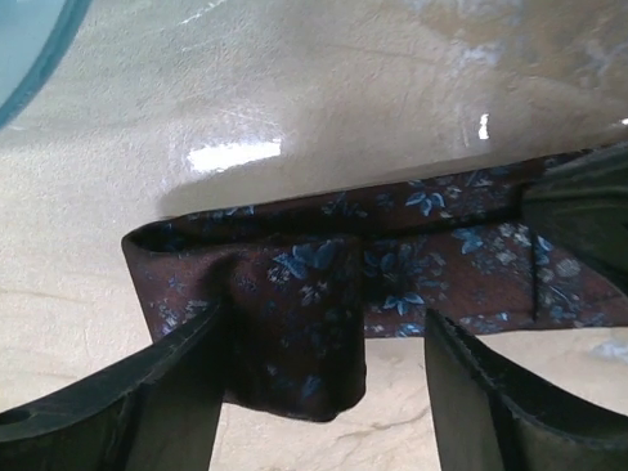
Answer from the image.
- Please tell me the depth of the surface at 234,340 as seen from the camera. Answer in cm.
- Depth: 14.6 centimetres.
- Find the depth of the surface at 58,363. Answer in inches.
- Maybe 8.8 inches.
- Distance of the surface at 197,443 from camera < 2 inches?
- No.
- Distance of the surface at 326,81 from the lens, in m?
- The depth is 0.149 metres.
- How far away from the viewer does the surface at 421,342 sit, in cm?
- Around 19.0 centimetres.
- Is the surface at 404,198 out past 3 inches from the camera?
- Yes.
